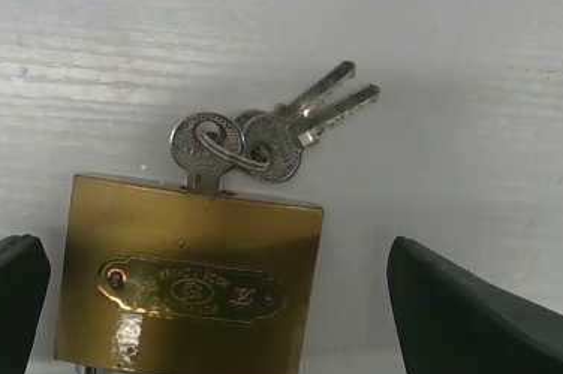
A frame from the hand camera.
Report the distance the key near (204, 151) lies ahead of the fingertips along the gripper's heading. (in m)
Approx. 0.026 metres.
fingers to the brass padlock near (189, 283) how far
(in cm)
Approx. 1.3 centimetres.
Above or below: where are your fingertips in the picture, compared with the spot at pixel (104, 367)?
Above.
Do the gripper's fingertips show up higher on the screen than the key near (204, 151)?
No.
